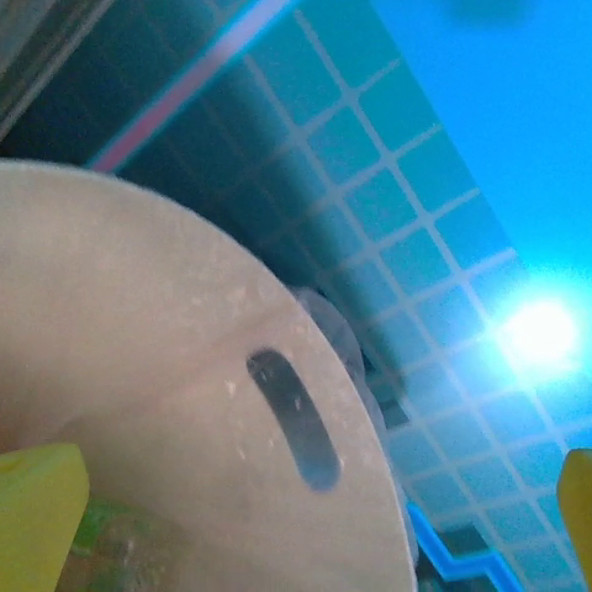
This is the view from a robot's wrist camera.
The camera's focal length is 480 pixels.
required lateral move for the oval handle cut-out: left
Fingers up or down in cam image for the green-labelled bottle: down
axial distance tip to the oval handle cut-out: 14.5 centimeters
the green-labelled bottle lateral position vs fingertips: 13.0 centimeters left
